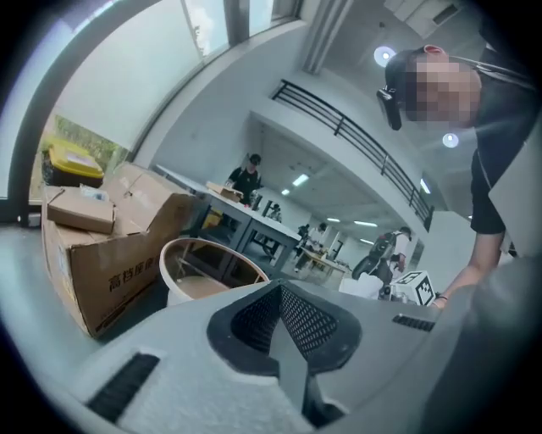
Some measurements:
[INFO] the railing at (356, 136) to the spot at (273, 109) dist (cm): 200.5
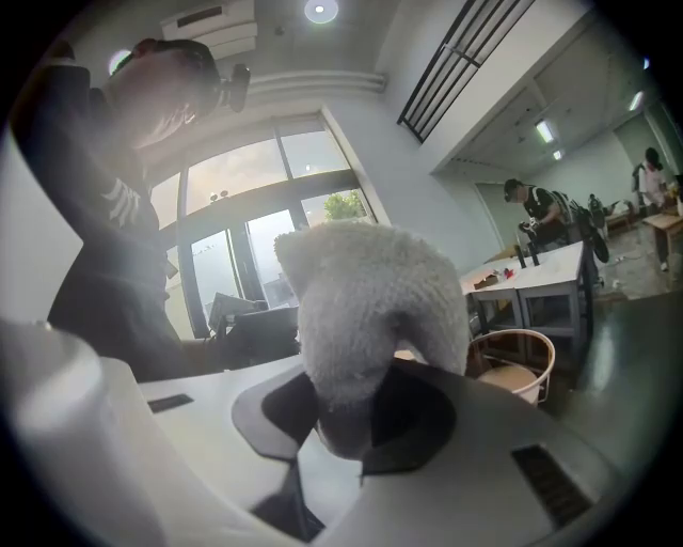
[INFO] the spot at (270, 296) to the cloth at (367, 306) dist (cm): 191.9
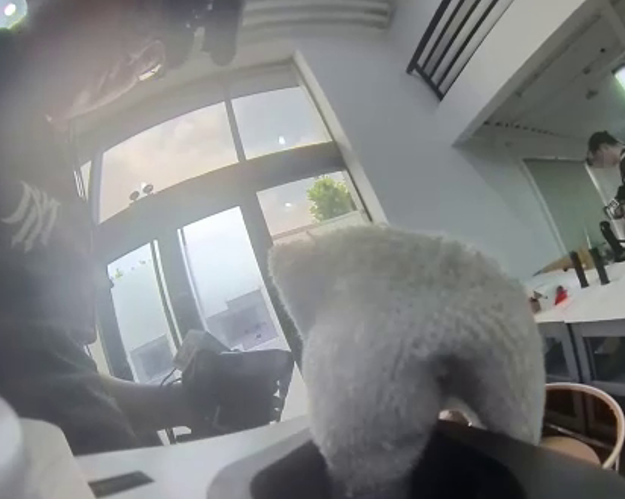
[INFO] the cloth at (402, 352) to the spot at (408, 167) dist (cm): 229.1
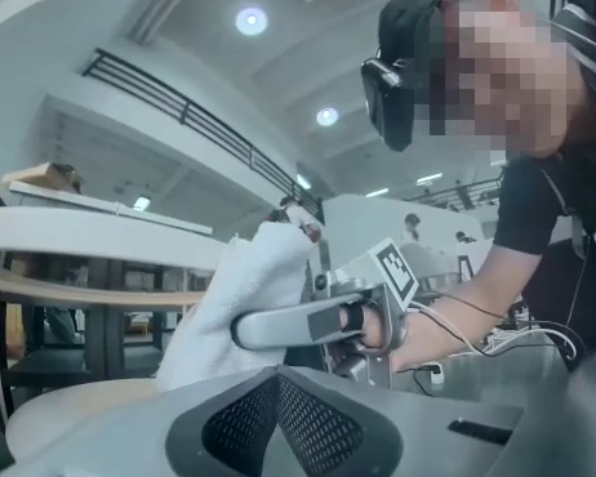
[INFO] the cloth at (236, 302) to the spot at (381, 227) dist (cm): 529.0
